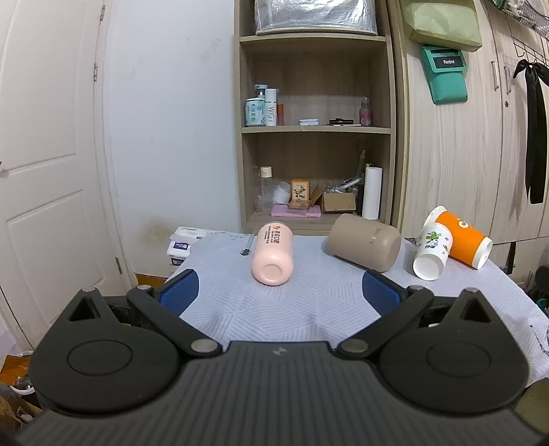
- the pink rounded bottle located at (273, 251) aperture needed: 55mm
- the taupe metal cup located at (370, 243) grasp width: 73mm
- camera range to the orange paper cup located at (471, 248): 348mm
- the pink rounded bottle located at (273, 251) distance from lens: 346mm
